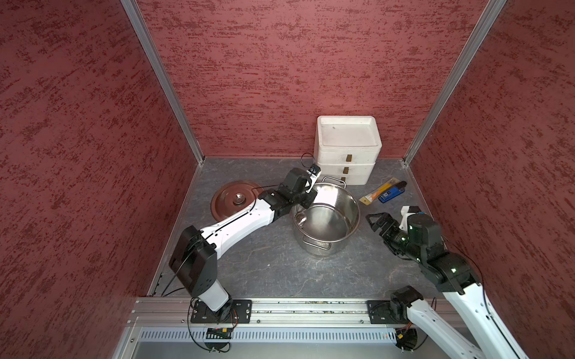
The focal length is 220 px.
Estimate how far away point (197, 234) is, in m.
0.46
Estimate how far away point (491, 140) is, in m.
0.74
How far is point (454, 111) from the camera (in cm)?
91.8
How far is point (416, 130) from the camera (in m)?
1.13
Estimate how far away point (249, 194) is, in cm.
104.6
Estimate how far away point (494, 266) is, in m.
0.74
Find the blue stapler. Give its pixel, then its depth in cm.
(399, 188), 108.5 cm
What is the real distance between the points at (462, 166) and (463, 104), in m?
0.25
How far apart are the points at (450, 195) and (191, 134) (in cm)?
125.5
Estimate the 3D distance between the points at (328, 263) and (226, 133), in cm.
81.0
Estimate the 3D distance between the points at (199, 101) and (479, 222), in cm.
124.5
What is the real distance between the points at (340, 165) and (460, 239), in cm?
56.8
